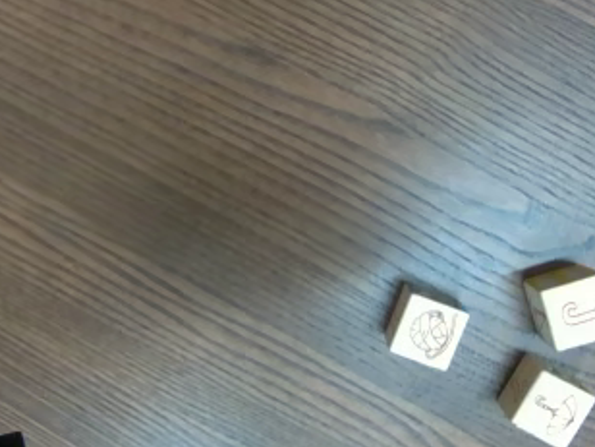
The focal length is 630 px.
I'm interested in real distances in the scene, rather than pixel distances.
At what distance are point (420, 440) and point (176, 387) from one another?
132 mm

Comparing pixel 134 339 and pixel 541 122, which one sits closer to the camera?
pixel 541 122

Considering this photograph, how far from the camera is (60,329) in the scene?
337 millimetres

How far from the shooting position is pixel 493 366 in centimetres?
32.2

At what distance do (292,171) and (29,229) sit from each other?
0.142 m

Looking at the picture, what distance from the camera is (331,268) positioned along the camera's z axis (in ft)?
1.059

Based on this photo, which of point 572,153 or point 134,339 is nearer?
point 572,153

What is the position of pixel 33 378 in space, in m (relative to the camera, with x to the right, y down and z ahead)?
(-0.143, 0.084, 0.341)

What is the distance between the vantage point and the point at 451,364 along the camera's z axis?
1.060ft

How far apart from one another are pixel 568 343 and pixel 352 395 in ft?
0.365

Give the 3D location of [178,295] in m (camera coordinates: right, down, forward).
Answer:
(-0.062, 0.038, 0.330)

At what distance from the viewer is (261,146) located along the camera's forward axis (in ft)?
1.049

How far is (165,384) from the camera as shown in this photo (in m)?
0.335

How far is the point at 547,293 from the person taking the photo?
0.940 feet

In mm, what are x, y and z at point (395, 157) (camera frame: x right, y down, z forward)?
(49, -33, 315)

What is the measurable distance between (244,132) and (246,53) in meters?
0.039

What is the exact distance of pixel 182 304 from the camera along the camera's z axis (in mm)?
330

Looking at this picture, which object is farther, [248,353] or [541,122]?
[248,353]

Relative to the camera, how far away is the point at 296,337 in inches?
12.89

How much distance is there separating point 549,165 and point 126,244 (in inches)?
8.63

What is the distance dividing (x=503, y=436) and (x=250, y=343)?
142 mm
